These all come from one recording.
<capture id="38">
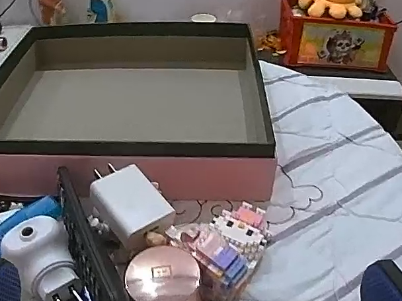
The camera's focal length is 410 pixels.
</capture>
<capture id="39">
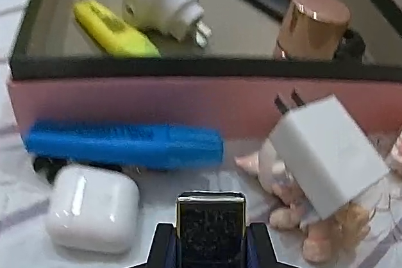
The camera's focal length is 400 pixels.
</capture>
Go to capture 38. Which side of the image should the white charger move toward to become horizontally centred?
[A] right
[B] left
A
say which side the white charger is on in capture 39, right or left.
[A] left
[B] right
B
